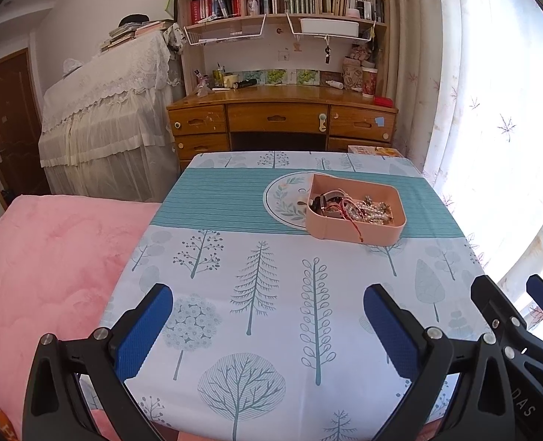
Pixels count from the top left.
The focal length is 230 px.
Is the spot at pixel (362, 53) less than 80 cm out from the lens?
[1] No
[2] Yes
1

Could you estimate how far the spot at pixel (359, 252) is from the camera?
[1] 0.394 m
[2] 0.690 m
1

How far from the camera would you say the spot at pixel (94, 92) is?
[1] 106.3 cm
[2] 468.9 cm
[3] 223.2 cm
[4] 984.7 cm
1

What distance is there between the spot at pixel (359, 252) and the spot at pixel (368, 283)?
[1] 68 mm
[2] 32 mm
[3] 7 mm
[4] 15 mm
1

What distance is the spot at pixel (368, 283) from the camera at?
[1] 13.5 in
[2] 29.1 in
1

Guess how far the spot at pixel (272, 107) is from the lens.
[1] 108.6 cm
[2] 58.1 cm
1

